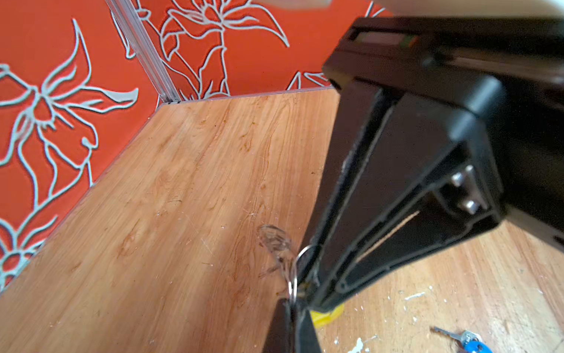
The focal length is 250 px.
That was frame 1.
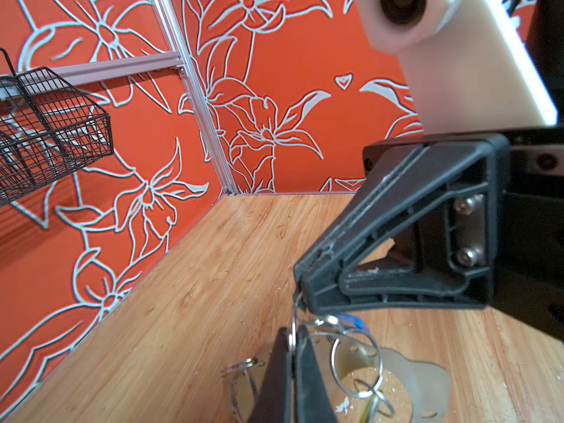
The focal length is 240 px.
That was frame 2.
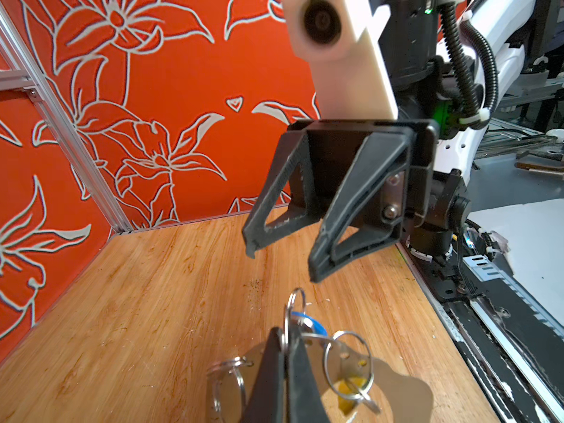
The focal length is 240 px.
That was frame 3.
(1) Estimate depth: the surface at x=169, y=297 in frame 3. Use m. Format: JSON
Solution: {"result_m": 0.463}
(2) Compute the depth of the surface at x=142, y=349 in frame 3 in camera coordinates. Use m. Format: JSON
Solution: {"result_m": 0.389}
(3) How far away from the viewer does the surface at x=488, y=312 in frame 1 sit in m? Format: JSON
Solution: {"result_m": 0.224}
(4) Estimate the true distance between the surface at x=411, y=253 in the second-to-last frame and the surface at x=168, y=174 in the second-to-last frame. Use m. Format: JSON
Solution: {"result_m": 0.672}
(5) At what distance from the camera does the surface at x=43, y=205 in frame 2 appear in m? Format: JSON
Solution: {"result_m": 0.434}
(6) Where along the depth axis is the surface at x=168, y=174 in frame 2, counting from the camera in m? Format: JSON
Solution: {"result_m": 0.659}
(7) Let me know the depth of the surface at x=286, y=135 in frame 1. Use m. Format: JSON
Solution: {"result_m": 0.462}
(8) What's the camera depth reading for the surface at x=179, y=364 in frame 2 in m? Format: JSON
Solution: {"result_m": 0.374}
